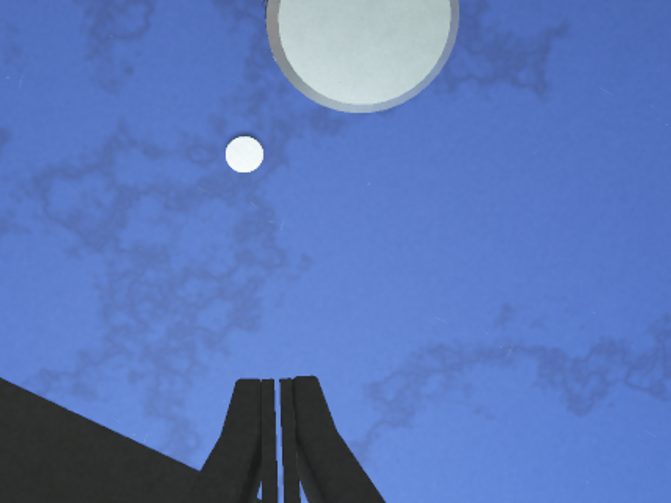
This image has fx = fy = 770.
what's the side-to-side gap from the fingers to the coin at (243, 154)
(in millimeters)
left: 12 millimeters

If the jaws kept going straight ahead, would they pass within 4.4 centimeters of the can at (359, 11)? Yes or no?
no

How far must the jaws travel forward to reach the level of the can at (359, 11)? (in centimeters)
13.6 centimeters

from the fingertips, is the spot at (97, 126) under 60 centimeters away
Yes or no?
yes

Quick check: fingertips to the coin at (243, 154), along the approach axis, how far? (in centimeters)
25.8 centimeters

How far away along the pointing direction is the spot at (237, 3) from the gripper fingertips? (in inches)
10.1 inches

